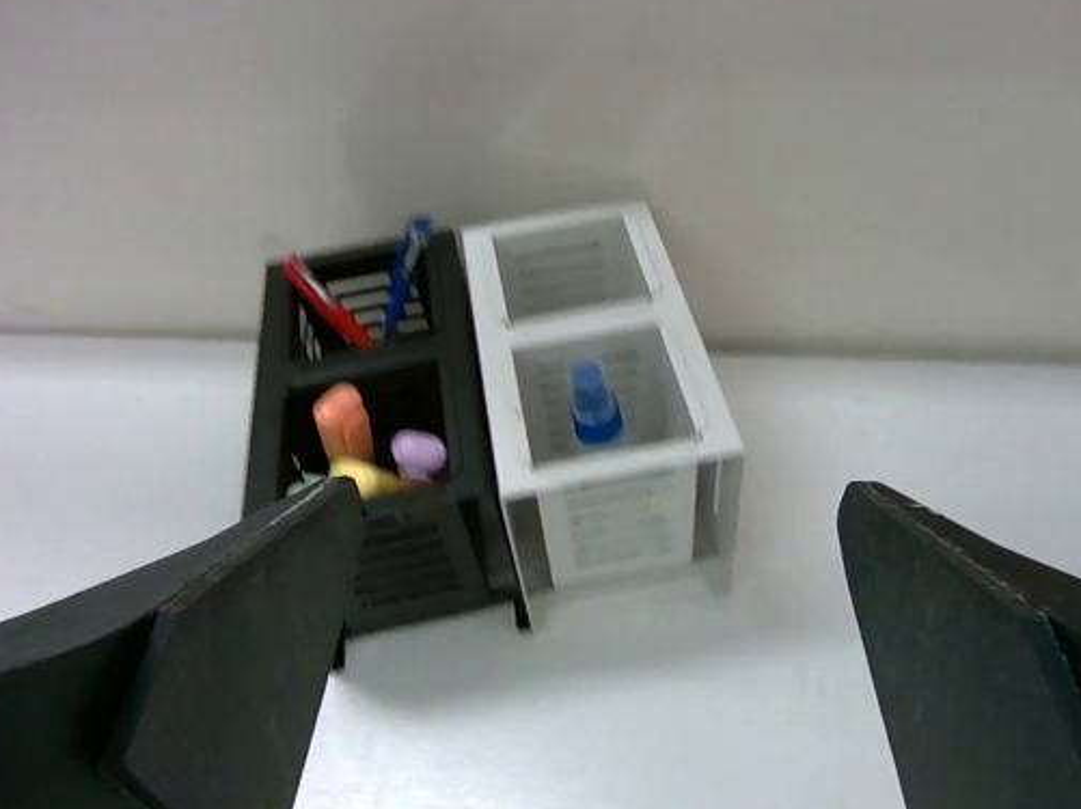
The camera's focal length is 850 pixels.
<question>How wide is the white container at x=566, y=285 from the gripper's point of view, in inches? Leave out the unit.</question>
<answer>4.2</answer>
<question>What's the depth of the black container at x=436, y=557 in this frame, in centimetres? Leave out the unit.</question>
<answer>40.1</answer>
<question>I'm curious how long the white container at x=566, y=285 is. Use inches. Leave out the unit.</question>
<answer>8.0</answer>
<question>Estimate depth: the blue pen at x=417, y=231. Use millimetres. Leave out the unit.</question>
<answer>468</answer>
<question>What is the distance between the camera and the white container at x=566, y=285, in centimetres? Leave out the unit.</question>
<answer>51.3</answer>
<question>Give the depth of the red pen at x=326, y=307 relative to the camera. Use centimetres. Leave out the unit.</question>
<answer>46.8</answer>
